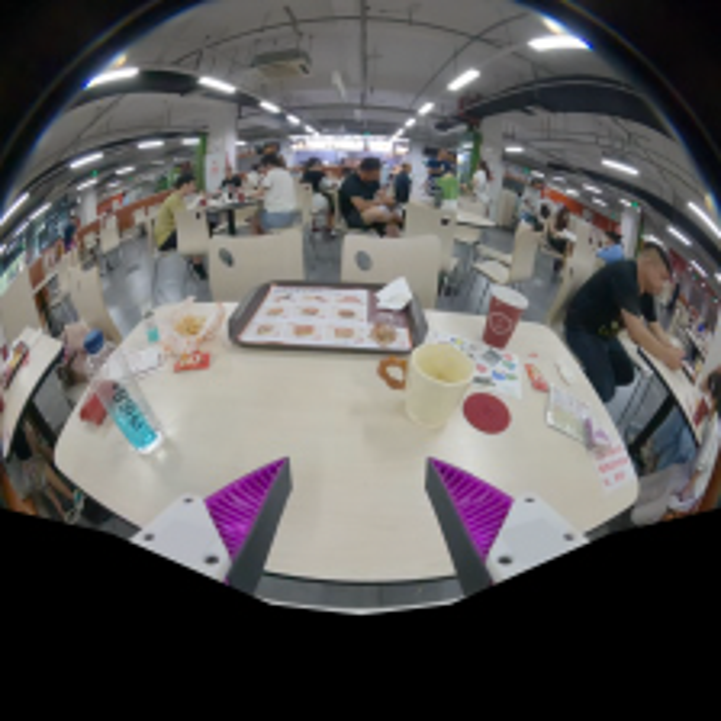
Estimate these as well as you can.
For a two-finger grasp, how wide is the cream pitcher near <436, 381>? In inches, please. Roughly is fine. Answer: 4 in
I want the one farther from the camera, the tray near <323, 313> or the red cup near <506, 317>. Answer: the tray
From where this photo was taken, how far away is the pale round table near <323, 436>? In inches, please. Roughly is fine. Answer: 15 in
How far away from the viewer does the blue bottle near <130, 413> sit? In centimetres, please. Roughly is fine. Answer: 28 cm
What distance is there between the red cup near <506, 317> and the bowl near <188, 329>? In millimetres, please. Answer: 678 mm
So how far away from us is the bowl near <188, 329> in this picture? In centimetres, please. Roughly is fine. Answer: 51 cm
